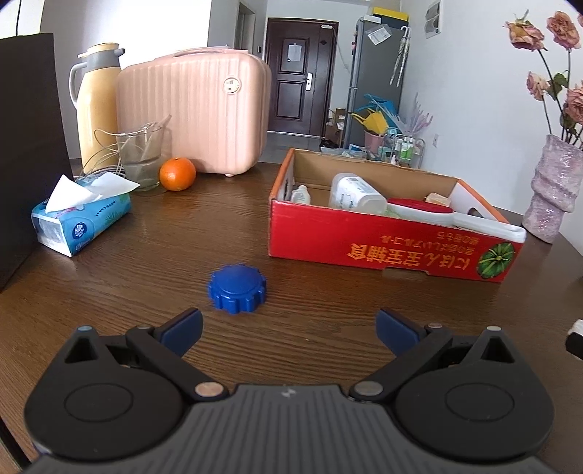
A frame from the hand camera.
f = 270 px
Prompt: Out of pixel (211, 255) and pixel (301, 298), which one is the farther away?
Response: Pixel (211, 255).

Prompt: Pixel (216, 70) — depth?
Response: 38cm.

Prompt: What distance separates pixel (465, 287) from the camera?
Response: 28cm.

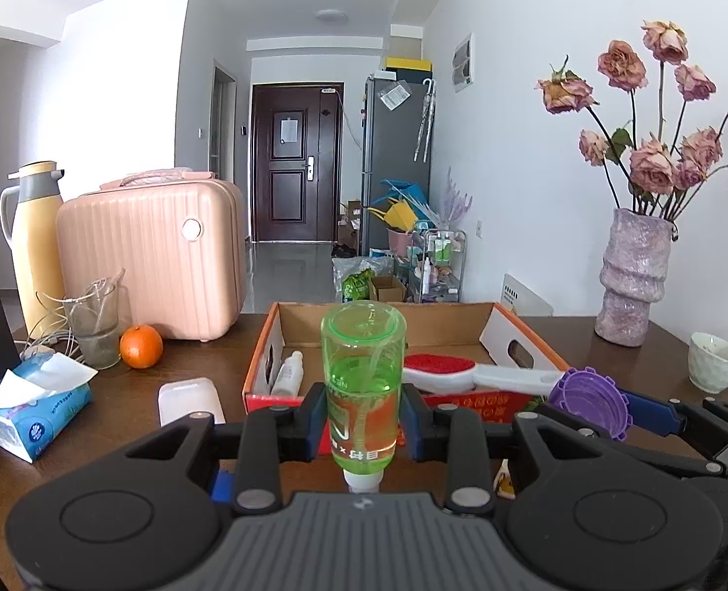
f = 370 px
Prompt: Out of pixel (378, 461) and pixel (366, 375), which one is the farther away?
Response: Pixel (378, 461).

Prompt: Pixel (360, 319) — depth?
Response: 13cm.

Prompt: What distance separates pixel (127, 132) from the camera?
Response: 217cm.

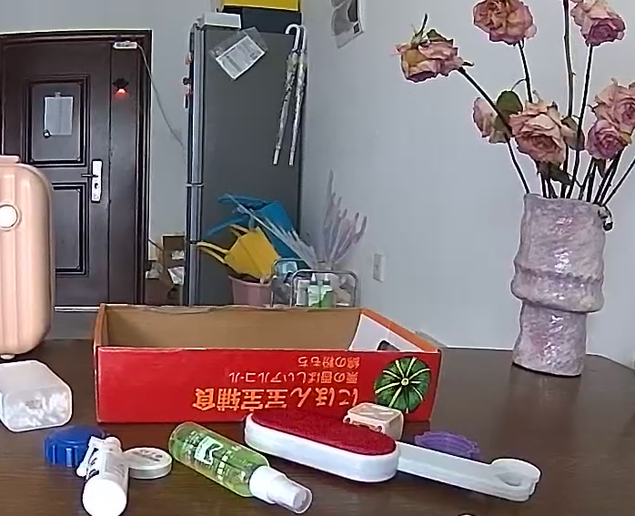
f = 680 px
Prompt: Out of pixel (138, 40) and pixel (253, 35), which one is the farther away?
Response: Pixel (138, 40).

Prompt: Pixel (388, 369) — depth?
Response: 63cm.

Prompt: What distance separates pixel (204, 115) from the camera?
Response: 333cm.

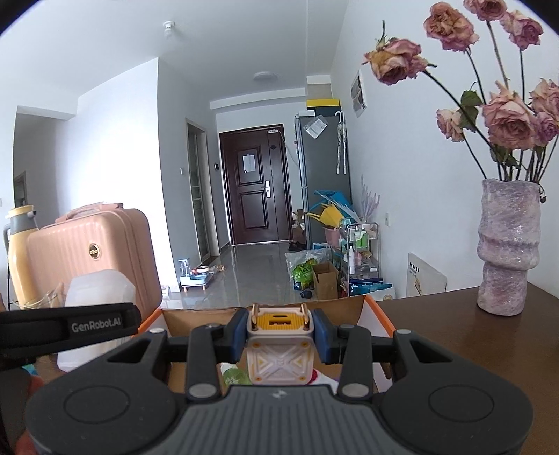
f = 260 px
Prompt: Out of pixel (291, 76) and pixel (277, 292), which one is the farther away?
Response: Pixel (291, 76).

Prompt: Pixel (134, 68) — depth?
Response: 210cm.

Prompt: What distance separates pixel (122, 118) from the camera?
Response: 226cm.

